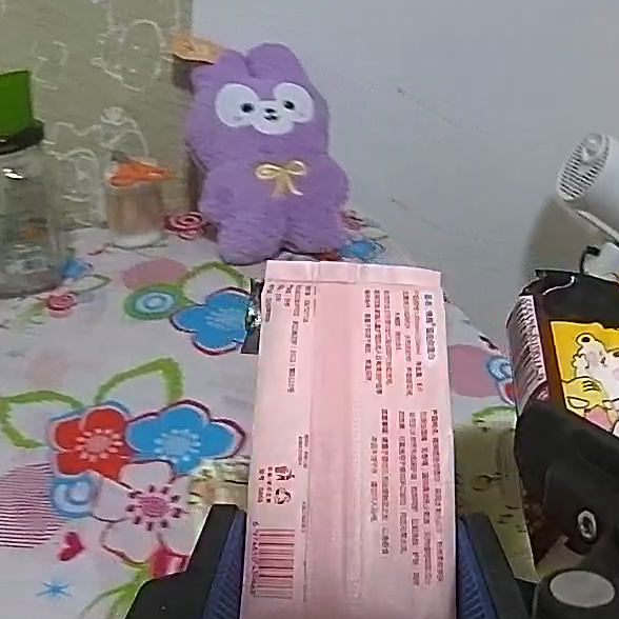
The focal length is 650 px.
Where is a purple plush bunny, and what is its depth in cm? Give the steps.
Position in the image: (258, 126)
Opposite edges: (200, 165), (328, 142)
Span in the image = √((328 − 200)² + (165 − 142)²) = 130 px
Physical span ≈ 11.8 cm
Distance from the camera = focal length × physical span ÷ span in the image = 650 × 11.8 ÷ 130 = 59.0 cm
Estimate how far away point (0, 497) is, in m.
0.323
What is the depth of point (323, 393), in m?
0.126
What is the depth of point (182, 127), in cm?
62.6
